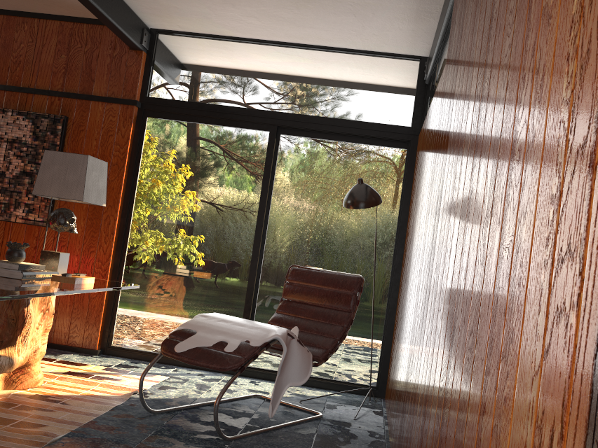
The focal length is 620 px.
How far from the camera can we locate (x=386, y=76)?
4720mm

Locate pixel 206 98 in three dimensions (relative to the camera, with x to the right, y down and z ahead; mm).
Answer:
(-721, -982, 4870)

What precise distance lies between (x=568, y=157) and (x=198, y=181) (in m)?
4.20

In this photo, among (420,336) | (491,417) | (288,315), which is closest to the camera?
(491,417)

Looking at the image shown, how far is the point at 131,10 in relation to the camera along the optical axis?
457 cm

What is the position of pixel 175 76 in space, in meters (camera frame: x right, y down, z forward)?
(-0.97, -1.16, 4.91)

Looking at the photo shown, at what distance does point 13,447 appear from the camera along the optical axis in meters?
2.61

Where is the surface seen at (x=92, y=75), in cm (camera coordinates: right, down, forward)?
(-161, -116, 490)

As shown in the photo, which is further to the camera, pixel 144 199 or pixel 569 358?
pixel 144 199

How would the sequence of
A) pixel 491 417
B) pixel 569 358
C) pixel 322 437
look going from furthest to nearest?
pixel 322 437
pixel 491 417
pixel 569 358

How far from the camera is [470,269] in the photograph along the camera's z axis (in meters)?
1.45

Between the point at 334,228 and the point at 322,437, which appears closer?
the point at 322,437

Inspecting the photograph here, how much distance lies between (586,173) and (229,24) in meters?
4.24

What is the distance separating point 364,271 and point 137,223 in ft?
5.89

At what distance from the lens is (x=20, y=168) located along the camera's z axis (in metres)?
4.84

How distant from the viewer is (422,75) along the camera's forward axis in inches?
184

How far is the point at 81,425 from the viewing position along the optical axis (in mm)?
3017

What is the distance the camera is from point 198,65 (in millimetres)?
4895

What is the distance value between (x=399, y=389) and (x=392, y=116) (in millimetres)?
2261

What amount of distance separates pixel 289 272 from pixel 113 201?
1.55 m

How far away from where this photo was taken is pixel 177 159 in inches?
191

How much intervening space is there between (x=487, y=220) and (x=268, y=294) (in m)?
3.55

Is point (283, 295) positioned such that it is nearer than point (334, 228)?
Yes
